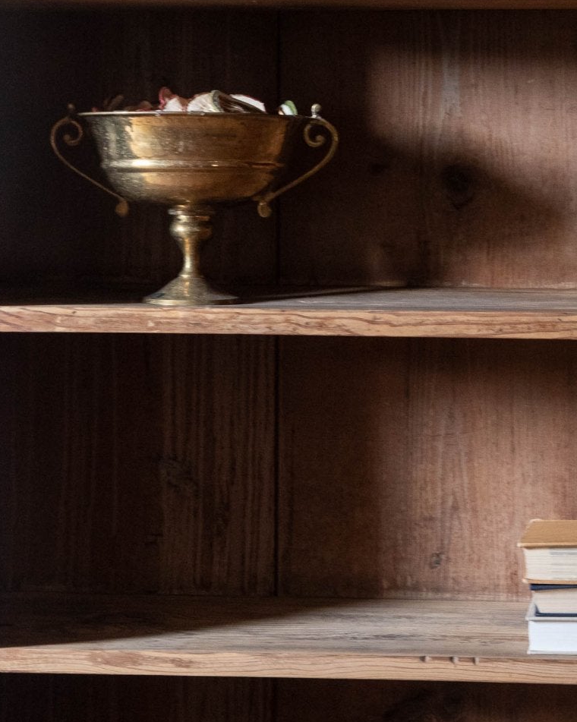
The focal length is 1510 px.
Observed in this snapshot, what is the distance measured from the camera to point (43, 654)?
1.59 meters

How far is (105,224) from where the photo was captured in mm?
1835

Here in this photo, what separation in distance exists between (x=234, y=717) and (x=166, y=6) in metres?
0.84

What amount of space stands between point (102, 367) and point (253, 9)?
46 cm

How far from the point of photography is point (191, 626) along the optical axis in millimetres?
1686

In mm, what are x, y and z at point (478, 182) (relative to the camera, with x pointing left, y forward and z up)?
(-222, 1754, 208)

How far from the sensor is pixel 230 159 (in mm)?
1574

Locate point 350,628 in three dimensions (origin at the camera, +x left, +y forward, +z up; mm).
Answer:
(-68, 1662, -287)

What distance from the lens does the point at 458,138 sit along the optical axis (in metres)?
1.76

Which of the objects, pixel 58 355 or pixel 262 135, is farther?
pixel 58 355

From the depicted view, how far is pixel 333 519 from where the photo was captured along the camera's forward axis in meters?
1.82

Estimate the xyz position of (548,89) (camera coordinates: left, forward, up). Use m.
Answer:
(-0.30, 1.73, 0.32)

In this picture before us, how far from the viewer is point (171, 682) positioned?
1866mm

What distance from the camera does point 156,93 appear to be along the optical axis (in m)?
1.80

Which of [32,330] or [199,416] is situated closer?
[32,330]

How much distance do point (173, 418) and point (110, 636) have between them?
11.6 inches

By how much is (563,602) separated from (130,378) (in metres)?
0.60

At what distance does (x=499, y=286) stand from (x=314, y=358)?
0.24 m

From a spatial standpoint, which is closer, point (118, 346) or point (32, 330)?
point (32, 330)

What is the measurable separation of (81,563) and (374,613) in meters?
0.37

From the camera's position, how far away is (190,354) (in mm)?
1831
